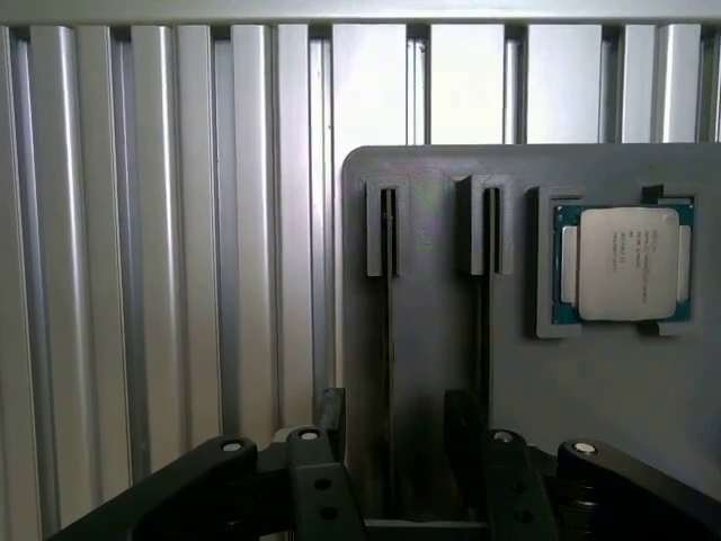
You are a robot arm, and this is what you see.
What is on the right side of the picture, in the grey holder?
A computer processor
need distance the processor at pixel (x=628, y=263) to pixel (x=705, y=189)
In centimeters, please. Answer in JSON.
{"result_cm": 4.2}
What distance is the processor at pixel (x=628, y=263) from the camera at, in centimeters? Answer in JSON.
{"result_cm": 16.3}
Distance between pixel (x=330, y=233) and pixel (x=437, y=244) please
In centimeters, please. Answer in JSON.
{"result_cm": 4.4}
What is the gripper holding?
The gripper doesn't appear to be holding anything.
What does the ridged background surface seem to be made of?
Silvery metal, probably aluminum
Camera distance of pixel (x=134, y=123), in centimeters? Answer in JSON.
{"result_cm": 18.4}
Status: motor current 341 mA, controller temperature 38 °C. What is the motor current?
The motor current is 341 mA.
